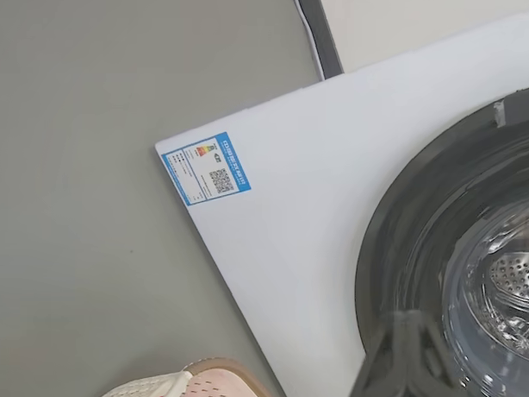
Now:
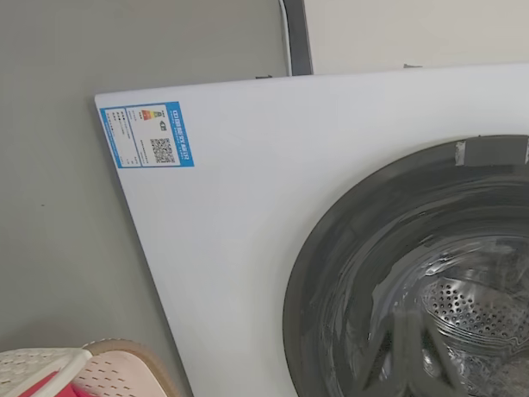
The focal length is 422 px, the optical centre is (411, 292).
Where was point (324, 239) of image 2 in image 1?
[383, 232]
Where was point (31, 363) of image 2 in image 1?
[143, 391]
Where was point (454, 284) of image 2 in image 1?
[523, 257]
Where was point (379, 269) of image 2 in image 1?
[442, 252]
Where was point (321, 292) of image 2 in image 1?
[390, 285]
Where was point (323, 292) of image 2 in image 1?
[391, 285]
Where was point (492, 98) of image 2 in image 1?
[527, 49]
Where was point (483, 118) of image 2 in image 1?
[521, 72]
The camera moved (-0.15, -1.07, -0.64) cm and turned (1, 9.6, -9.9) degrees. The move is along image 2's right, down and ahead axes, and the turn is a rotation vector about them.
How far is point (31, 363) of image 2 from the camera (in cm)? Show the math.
Match in image 1: (143, 391)
Lens distortion: too large to triangulate
Depth by eye: about 32.4 cm
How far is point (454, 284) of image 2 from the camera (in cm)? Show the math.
Match in image 1: (523, 257)
Lens distortion: small
With the camera's turn undone = (523, 257) rotated by (-1, -9.6, 9.9) degrees = (454, 279)
Disparity in y = 279 - 284 = -5 px, too small to triangulate
Depth by eye: about 52.1 cm
